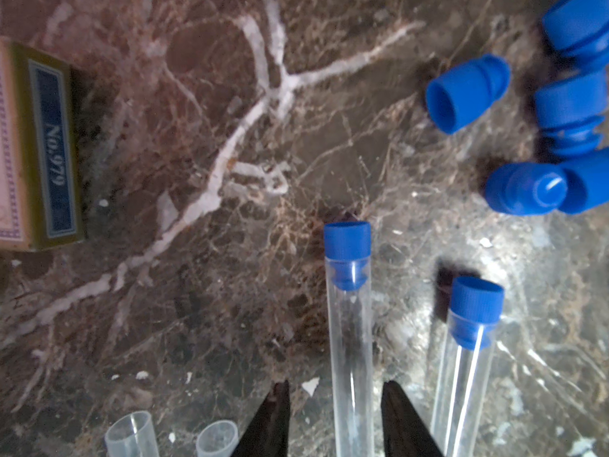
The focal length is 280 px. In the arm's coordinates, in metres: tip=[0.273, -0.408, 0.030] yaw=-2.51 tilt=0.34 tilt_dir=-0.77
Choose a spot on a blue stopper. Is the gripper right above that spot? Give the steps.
Blue stopper: pixel (462, 94)
Where the gripper would land: (333, 373)
Error right in the image ≈ 0.037 m
Error up in the image ≈ 0.089 m
Image right, in the arm's axes = (cos(yaw), sin(yaw)) = (cos(-2.51), sin(-2.51)) = (-0.807, -0.590)
Image up, in the arm's axes = (-sin(yaw), cos(yaw)) = (0.590, -0.807)
Move = error right × image right + error up × image up = 0.037 × (-0.807, -0.590) + 0.089 × (0.590, -0.807) = (0.023, -0.094) m
Target = tip + move = (0.273, -0.408) + (0.023, -0.094) = (0.296, -0.502) m
Length of the move = √(0.023² + (-0.094)²) = 0.097 m
Lined up (within 0.02 m)? 0.097 ≥ 0.02, so no
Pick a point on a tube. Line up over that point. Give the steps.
Tube: pixel (347, 237)
Where the gripper would land: (333, 373)
Error right in the image ≈ 0.006 m
Error up in the image ≈ 0.052 m
Image right, in the arm's axes = (cos(yaw), sin(yaw)) = (cos(-2.51), sin(-2.51)) = (-0.807, -0.590)
Image up, in the arm's axes = (-sin(yaw), cos(yaw)) = (0.590, -0.807)
Move = error right × image right + error up × image up = 0.006 × (-0.807, -0.590) + 0.052 × (0.590, -0.807) = (0.026, -0.046) m
Target = tip + move = (0.273, -0.408) + (0.026, -0.046) = (0.299, -0.454) m
Length of the move = √(0.026² + (-0.046)²) = 0.053 m
Lined up before moving (within 0.02 m)? 0.053 ≥ 0.02, so no
